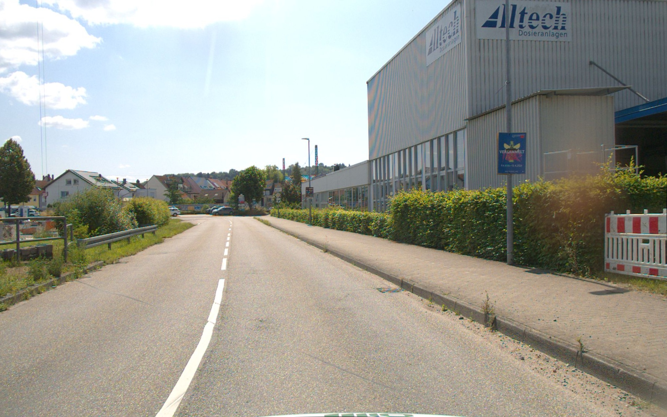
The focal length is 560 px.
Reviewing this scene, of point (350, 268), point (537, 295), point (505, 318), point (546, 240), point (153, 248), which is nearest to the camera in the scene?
point (505, 318)

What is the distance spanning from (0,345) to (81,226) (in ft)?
50.6

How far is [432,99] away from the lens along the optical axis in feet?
84.3

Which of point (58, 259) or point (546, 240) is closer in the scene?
point (546, 240)

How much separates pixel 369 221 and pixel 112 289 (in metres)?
16.2

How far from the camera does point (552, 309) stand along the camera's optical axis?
737cm

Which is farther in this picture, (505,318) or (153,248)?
(153,248)

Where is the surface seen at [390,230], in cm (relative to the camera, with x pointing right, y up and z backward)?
(206, -97, -2233)

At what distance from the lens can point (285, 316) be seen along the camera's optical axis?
7896 millimetres

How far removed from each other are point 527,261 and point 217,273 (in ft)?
23.3

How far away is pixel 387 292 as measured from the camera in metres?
10.3

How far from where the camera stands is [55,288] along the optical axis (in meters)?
11.7

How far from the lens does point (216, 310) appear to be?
834 centimetres

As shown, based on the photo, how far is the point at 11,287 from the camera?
10.3 m

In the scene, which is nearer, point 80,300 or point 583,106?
point 80,300

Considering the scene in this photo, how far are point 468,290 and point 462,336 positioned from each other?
2.55 m

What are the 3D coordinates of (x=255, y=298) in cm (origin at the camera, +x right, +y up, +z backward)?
(-141, -151, -951)

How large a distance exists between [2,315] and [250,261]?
8.05 meters

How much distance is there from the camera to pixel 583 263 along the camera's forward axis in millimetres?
10315

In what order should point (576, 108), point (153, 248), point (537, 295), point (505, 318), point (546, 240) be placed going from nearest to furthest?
point (505, 318)
point (537, 295)
point (546, 240)
point (576, 108)
point (153, 248)

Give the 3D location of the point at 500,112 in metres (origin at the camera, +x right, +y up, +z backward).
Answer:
(5.52, 3.03, -19.20)

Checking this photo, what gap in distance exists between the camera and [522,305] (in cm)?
756

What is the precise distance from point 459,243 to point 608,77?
12084 millimetres
